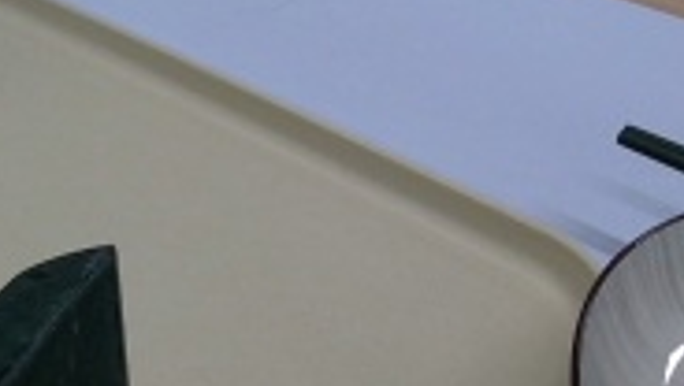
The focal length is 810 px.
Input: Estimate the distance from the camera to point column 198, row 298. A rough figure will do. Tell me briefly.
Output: Its depth is about 0.21 m.
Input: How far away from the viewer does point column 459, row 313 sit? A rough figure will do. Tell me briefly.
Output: Around 0.21 m.
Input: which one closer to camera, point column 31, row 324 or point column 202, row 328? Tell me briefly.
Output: That would be point column 31, row 324.
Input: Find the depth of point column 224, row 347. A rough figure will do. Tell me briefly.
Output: Its depth is about 0.20 m.
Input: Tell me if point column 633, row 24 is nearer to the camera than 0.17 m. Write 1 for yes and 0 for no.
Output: 0
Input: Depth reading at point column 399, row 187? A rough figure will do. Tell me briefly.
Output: It's roughly 0.25 m from the lens.
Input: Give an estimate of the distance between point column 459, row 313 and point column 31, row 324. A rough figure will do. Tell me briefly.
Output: Estimated: 0.15 m.
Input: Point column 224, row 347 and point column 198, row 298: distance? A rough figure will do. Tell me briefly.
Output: Roughly 0.02 m.
